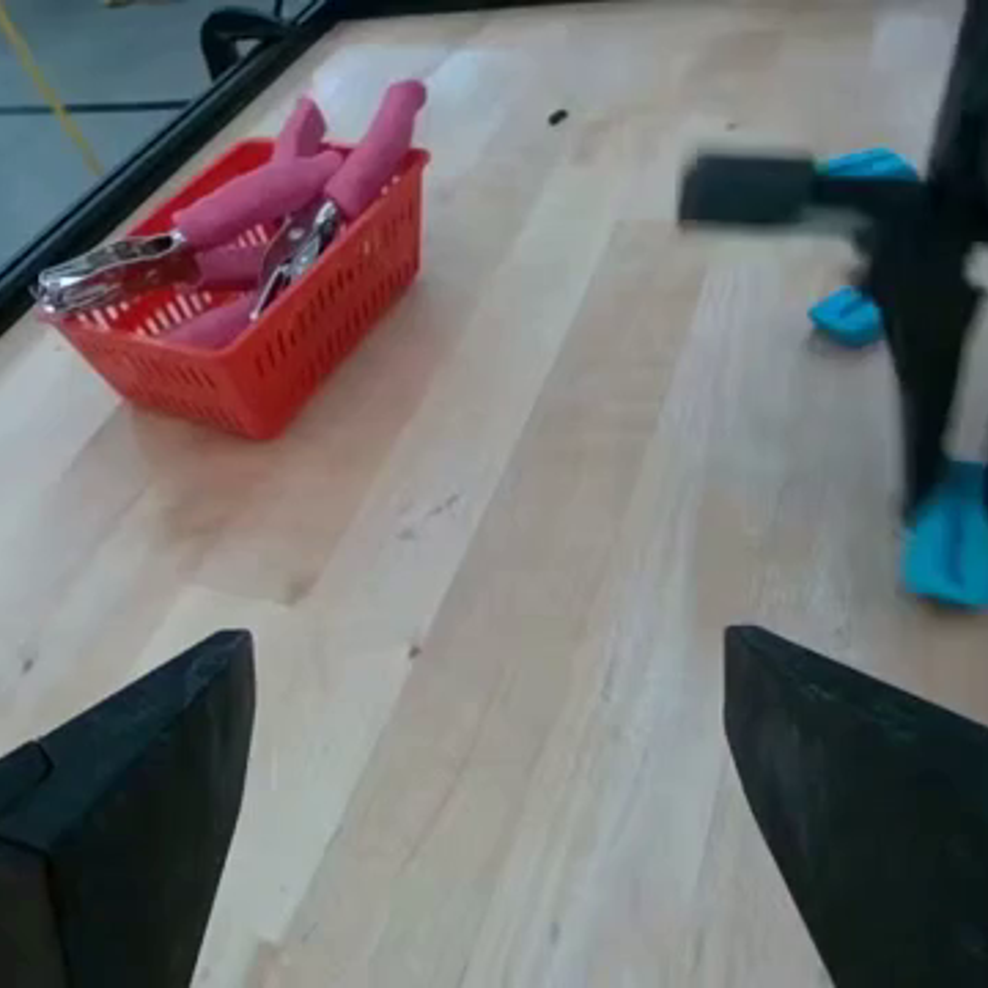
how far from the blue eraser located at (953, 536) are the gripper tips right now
roughly 20.2 cm
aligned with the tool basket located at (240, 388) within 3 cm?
No.
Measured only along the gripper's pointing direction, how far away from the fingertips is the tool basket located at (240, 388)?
About 23.1 cm along the axis.
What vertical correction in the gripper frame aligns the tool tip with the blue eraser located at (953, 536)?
The gripper should go 3.8 cm down.
